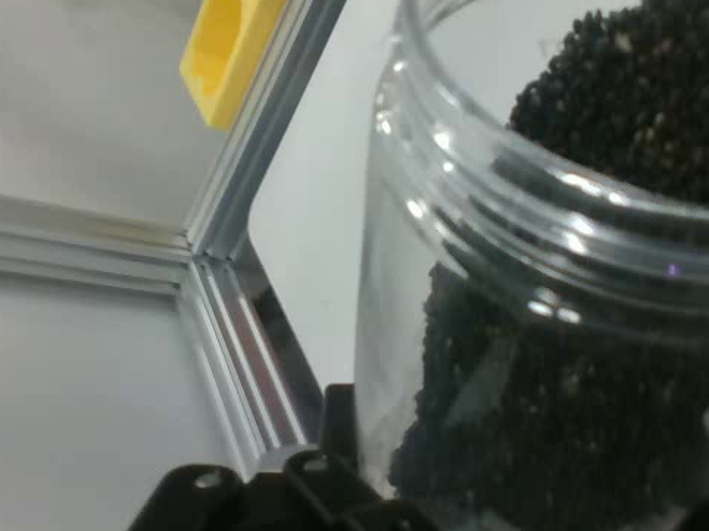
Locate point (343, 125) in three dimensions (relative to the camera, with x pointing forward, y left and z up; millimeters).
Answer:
(701, 9, 111)

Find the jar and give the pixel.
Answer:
(568,294)

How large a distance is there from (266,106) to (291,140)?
15.6cm

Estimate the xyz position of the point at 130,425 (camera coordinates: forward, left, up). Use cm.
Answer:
(83.1, 21.0, -15.0)

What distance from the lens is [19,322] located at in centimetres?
87.3

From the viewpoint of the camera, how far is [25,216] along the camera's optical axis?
909 millimetres

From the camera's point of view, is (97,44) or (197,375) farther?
(97,44)

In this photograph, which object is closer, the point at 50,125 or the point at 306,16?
the point at 306,16

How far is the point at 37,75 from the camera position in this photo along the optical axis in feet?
4.27

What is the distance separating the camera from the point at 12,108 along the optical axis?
1200 mm

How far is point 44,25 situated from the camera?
1.44m

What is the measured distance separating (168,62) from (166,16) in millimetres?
214

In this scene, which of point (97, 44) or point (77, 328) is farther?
point (97, 44)

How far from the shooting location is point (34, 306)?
89.9 cm

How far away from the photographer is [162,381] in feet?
2.95

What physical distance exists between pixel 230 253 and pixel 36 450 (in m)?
0.33

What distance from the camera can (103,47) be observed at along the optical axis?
58.48 inches

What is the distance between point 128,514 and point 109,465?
5.2 cm
